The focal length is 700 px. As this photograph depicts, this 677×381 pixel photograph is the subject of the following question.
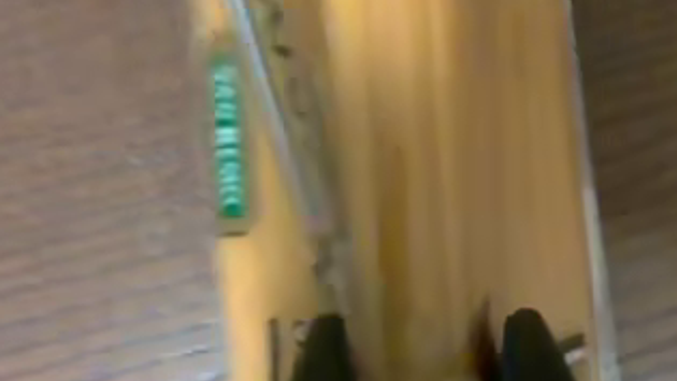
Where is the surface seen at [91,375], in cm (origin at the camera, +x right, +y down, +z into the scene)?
(-4.7, 3.6, 14.9)

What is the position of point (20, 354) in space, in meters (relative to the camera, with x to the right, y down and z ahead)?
(-0.062, 0.032, 0.152)

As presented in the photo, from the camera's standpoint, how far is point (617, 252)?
0.418 feet

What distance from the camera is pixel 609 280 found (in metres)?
0.128

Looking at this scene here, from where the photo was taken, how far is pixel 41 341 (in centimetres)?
15.1

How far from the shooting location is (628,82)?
125mm

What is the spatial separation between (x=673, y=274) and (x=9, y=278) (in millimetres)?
130

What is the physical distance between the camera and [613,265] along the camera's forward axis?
12.8cm

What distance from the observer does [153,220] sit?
0.145 metres

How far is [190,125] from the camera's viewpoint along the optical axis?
0.468 feet

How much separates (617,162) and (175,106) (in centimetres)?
8.7

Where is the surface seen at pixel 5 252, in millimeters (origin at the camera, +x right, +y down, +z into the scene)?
(-65, 12, 152)

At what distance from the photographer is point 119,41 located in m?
0.145

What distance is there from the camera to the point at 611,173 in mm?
127

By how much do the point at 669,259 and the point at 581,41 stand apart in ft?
0.146
